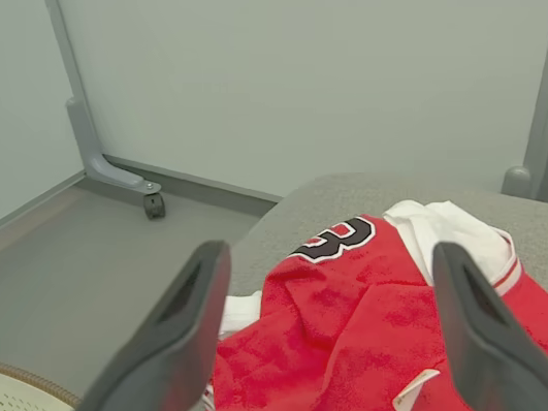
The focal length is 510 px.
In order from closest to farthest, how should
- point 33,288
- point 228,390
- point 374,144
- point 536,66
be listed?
point 228,390 < point 536,66 < point 374,144 < point 33,288

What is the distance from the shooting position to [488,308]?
0.08 meters

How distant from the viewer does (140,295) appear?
0.88 metres

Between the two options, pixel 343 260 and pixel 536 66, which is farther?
pixel 536 66

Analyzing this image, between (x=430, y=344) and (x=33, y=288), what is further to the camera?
(x=33, y=288)

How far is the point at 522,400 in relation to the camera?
0.215ft

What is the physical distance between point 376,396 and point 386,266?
0.09 m

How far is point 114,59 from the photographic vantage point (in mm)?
970

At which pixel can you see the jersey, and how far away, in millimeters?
(335, 341), 266 millimeters

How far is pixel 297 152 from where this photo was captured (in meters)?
0.89

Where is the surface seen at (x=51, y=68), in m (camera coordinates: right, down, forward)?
(-0.428, -0.263, 1.017)

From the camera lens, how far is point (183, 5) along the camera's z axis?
2.754ft

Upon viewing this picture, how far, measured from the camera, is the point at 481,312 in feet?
0.26

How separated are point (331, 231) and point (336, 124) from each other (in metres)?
0.52

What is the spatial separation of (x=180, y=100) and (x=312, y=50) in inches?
11.54

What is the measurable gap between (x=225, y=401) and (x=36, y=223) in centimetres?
97.8

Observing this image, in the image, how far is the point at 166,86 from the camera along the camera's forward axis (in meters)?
0.95

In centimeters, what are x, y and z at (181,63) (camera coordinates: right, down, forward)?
(-15.9, -24.5, 90.1)
